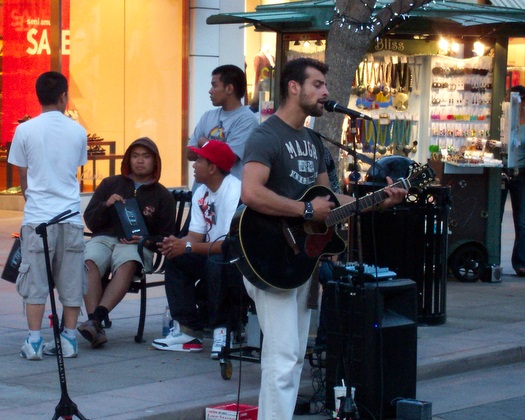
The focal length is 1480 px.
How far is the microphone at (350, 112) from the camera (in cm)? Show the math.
Opposite edges: (323, 104), (372, 118)
Actual span across the line of sight ≈ 25.4 cm
Span in the image = sqrt((372 - 323)^2 + (118 - 104)^2) = 51 px
Depth = focal length * actual span / span in the image = 1480 * 25.4 / 51 = 737.1 cm
